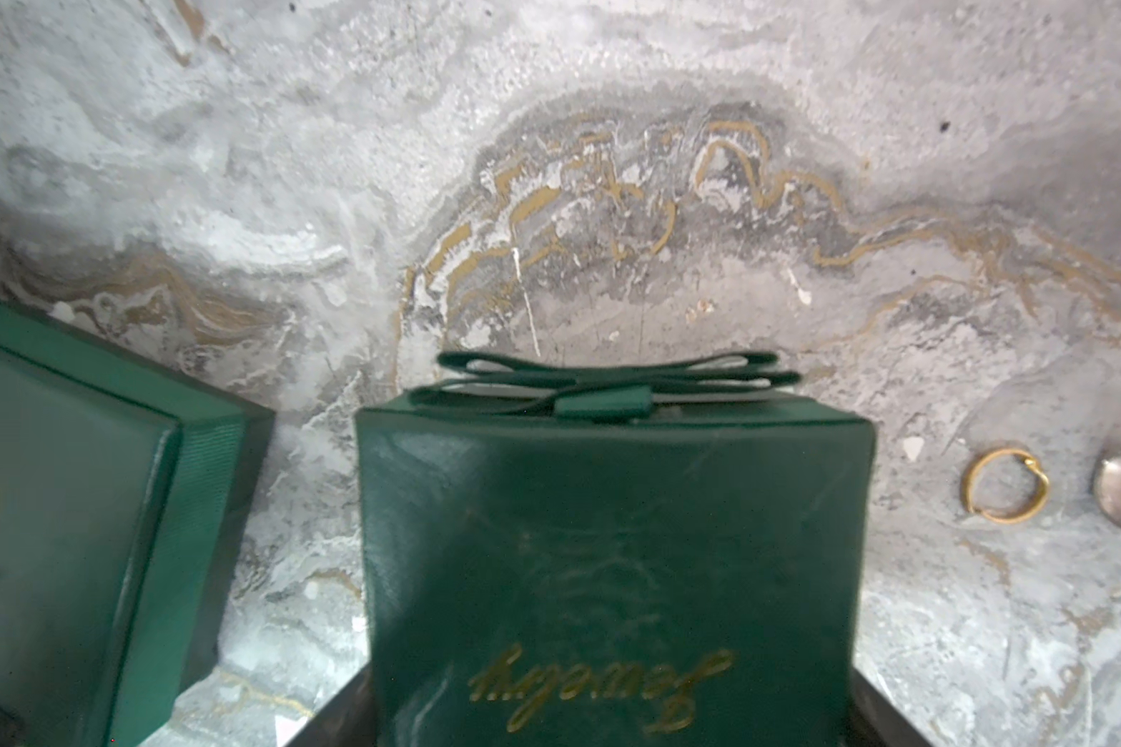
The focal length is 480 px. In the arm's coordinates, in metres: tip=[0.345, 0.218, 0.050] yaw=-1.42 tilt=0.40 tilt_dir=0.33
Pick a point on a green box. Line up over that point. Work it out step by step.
Green box: at (106, 459)
Spot straight below the gripper: (624, 588)
Error right in the picture: about -0.109 m
Error up in the picture: about 0.039 m
Picture right, in the arm's axes = (cos(yaw), sin(yaw)) = (cos(-1.42), sin(-1.42)) = (0.150, -0.989)
Picture up, in the arm's axes = (-sin(yaw), cos(yaw)) = (0.989, 0.150)
Move = error right * picture right + error up * picture up = -0.109 * (0.150, -0.989) + 0.039 * (0.989, 0.150) = (0.022, 0.114) m
Goal = tip + move = (0.345, 0.218) + (0.022, 0.114) = (0.367, 0.332) m
Distance to move = sqrt(0.022^2 + 0.114^2) = 0.116 m
Lined up before the move (within 0.02 m)? 0.116 >= 0.02, so no
